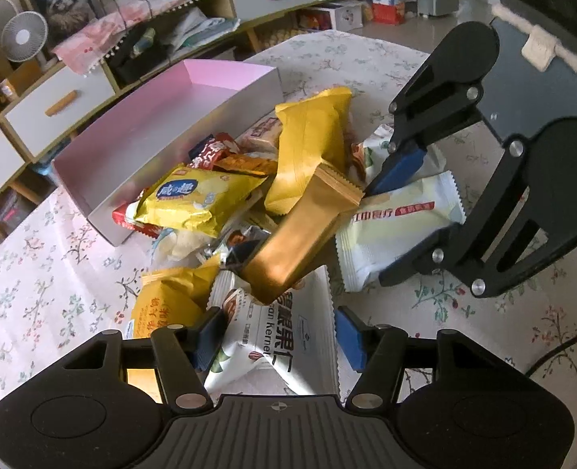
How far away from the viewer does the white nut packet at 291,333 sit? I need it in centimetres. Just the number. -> 12.5
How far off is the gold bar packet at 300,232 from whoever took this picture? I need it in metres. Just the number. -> 0.180
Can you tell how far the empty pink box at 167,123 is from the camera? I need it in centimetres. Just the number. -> 35.3
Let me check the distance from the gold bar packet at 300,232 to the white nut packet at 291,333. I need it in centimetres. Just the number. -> 7.0
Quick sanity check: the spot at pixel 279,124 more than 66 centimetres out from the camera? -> no
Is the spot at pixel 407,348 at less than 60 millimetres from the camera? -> no
